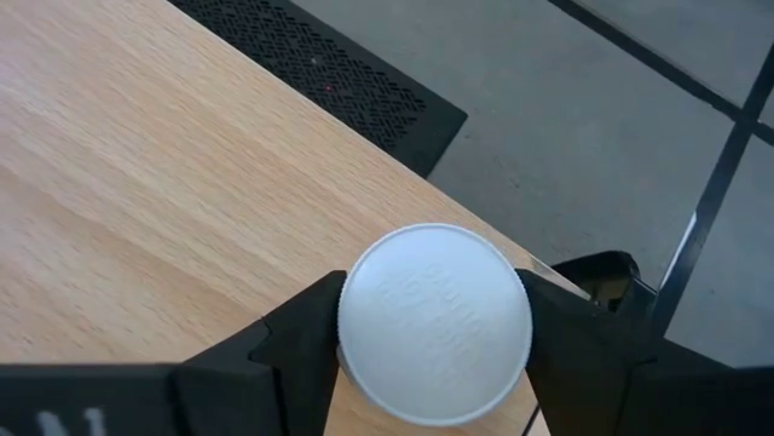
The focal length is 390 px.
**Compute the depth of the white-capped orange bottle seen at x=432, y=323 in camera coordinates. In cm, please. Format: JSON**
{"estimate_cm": 8.2}

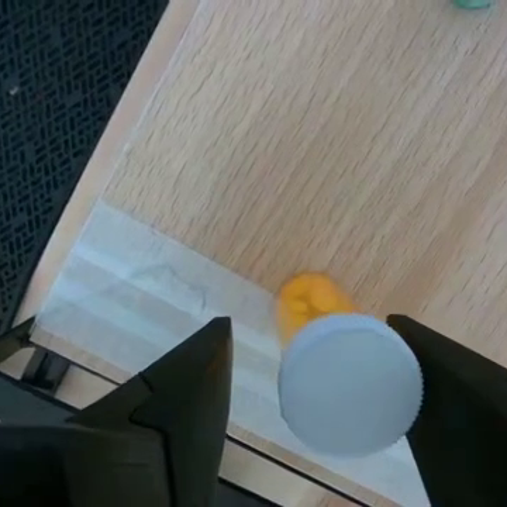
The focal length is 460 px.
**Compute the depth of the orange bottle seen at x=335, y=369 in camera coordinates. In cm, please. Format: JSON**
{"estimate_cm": 7.8}

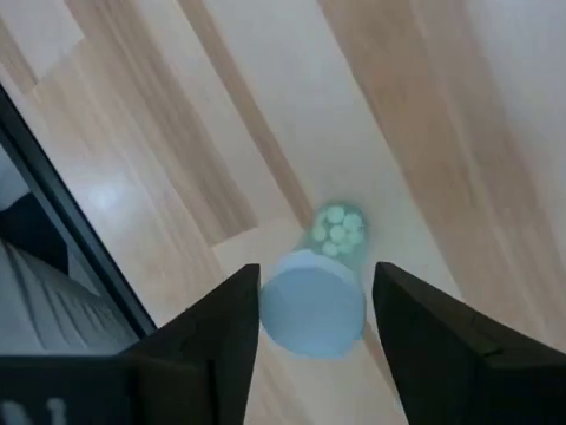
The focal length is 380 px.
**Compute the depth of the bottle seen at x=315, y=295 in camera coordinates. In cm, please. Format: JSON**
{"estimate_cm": 9.4}

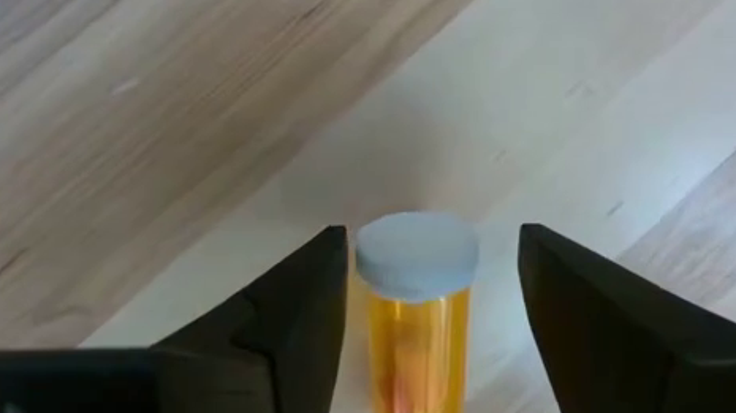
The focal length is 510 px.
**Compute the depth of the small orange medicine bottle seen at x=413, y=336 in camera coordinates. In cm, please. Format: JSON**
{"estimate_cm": 10.9}

